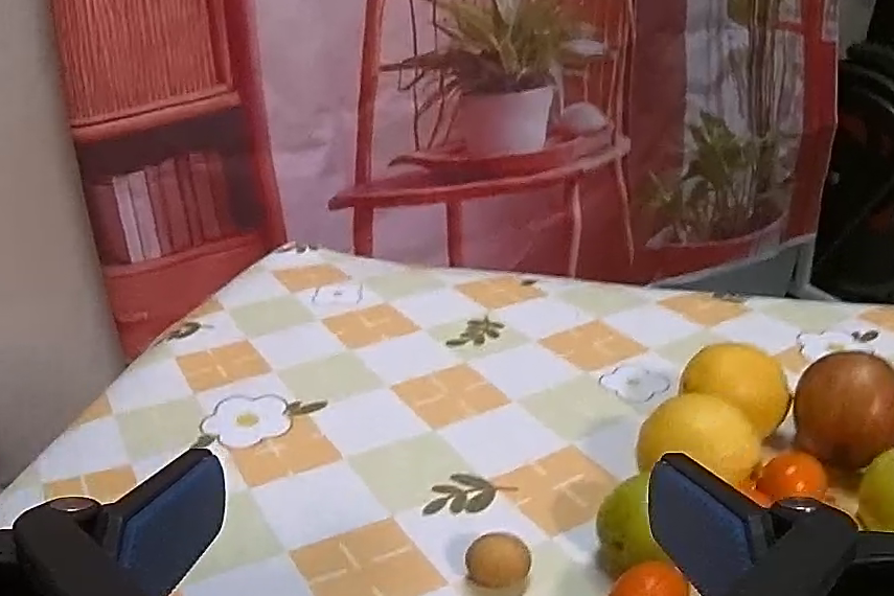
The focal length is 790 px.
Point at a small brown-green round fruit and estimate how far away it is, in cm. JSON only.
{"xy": [498, 559], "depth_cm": 32.4}
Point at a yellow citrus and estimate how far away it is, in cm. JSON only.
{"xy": [730, 371], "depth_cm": 39.1}
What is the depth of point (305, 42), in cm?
84.6
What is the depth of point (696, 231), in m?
1.24
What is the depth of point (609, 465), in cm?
40.6
